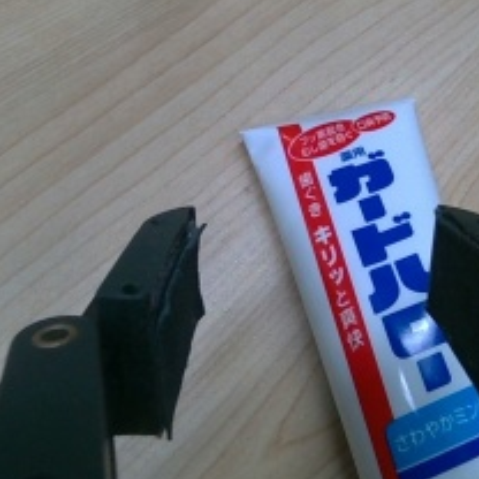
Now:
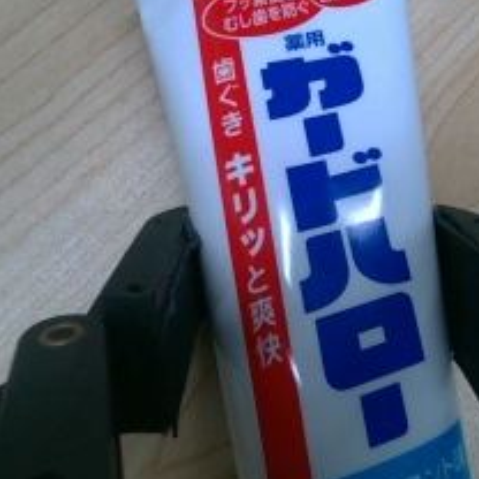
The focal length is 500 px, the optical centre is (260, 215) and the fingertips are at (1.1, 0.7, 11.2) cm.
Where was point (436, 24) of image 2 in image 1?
[450, 138]
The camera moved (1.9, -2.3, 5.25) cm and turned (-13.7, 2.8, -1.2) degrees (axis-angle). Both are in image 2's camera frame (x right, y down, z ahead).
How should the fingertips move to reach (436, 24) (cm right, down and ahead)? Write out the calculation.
Match in image 1: (450, 138)
Lens distortion: small
Without the rotation = (450, 138) rotated by (13.7, -2.8, 1.2) degrees = (437, 15)
Parallax in y = 15 - 24 = -9 px, too small to triangulate
Depth by eye ~ 11.8 cm
Right of the camera = (x - centre x) * depth / focal length = (436 - 260) * 11.8 / 500 = 4.2 cm
Down from the camera = (y - centre y) * depth / focal length = (24 - 215) * 11.8 / 500 = -4.5 cm
From the fingertips = (right, down, depth) - fingertips = (4.2, -4.5, 11.8) - (1.1, 0.7, 11.2) = (3.1, -5.2, 0.6) cm
Between the fingers? no
